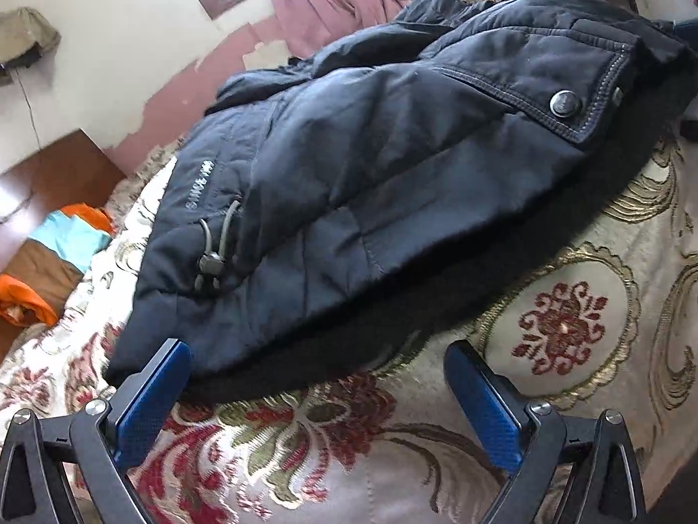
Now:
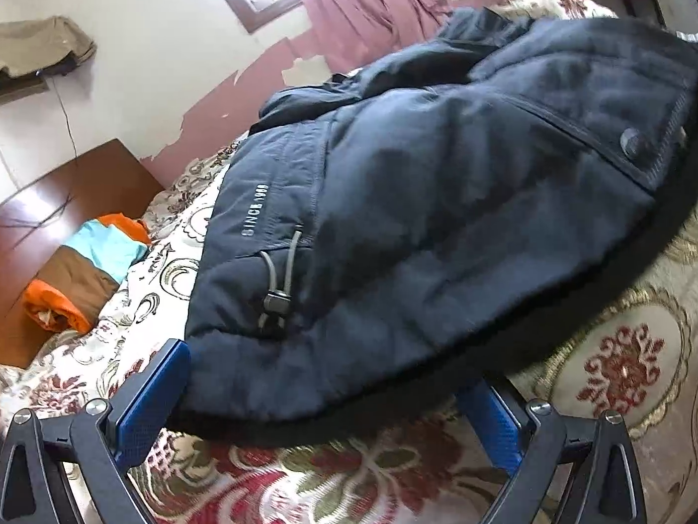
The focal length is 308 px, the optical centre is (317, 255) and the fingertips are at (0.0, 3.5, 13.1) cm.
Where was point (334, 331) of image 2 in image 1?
[258, 286]
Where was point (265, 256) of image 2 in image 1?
[203, 223]
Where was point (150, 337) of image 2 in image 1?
[104, 310]
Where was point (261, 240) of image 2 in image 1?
[203, 210]
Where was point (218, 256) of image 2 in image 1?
[163, 228]
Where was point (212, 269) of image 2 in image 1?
[156, 239]
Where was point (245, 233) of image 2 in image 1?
[189, 205]
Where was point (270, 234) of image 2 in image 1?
[212, 205]
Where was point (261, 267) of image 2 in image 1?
[199, 233]
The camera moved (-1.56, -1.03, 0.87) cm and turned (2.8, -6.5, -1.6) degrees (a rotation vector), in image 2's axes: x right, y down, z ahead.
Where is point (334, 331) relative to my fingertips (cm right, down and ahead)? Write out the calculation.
Match in image 1: (258, 286)
Lens distortion: small
Corrected for the turn = (258, 286) rotated by (-2.8, 6.5, 1.6) degrees = (292, 300)
Shift in x = 292 − 334 = -42 px
Pixels from centre = 292 − 317 = -25 px
Depth = (focal length × move right − pixels from centre × move ahead) / shift = (308 × (-1.56) − (-25) × 0.87) / (-42) = (-480.48 − (-21.75)) / (-42) = -458.73 / (-42) = 10.9 cm
Right of the camera = (x − centre x) × depth / focal length = (334 − 317) × 10.9 / 308 = 0.6 cm
Down from the camera = (y − centre y) × depth / focal length = (331 − 255) × 10.9 / 308 = 2.7 cm
From the fingertips = (right, down, depth) − fingertips = (0.6, 2.7, 10.9) − (0.0, 3.5, 13.1) = (0.6, -0.8, -2.2) cm
If I closed now, would that point be between the fingertips? maybe
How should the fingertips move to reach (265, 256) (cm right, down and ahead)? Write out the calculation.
Match in image 1: (203, 223)
Lens distortion: too large to triangulate
Estimated depth ≈ 15.0 cm
Right of the camera = (x − centre x) × depth / focal length = (265 − 317) × 15.0 / 308 = -2.5 cm
Down from the camera = (y − centre y) × depth / focal length = (256 − 255) × 15.0 / 308 = 0.0 cm
From the fingertips = (right, down, depth) − fingertips = (-2.5, 0.0, 15.0) − (0.0, 3.5, 13.1) = (-2.5, -3.5, 1.9) cm
If I closed now, would that point be between the fingertips? no
